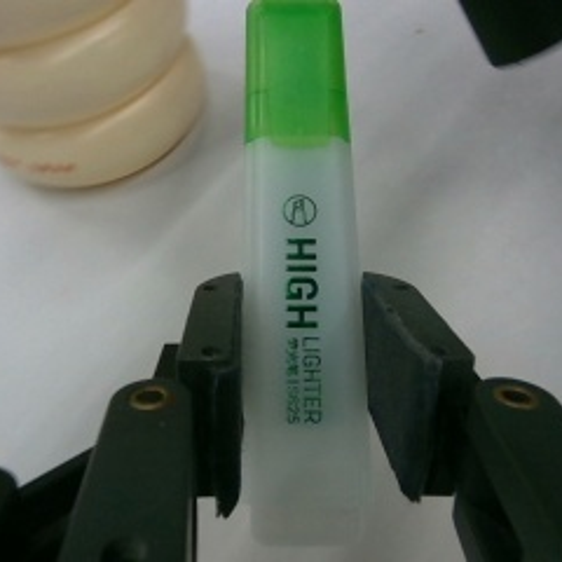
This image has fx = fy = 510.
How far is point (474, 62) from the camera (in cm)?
24.3
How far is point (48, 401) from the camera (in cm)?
17.1
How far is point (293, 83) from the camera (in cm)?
10.5
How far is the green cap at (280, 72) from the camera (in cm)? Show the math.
True span ≈ 2.0 cm
Edges: (247, 72), (343, 72)
Apparent span = 343 − 247 = 96 px
Depth = focal length × true span / apparent span = 510 × 2.0 / 96 = 10.6 cm
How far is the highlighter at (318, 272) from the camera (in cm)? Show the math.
True span ≈ 2.1 cm
Edges: (244, 272), (359, 272)
Apparent span = 359 − 244 = 115 px
Depth = focal length × true span / apparent span = 510 × 2.1 / 115 = 9.3 cm
